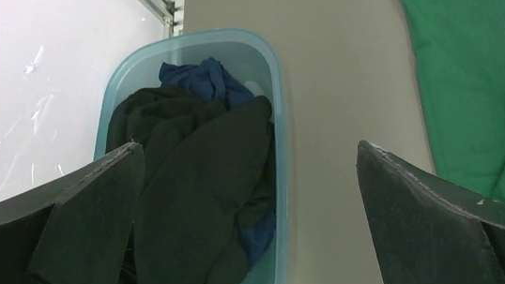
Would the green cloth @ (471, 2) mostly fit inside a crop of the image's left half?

no

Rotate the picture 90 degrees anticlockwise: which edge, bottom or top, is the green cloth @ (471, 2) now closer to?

top

